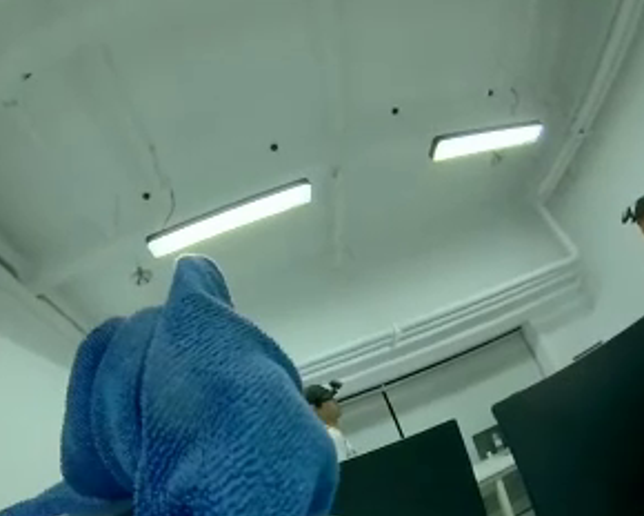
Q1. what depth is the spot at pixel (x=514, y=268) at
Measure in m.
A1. approx. 3.46 metres

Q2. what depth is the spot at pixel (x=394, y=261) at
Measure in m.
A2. approx. 3.52 metres

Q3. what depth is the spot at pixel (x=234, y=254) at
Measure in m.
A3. approx. 3.12 metres

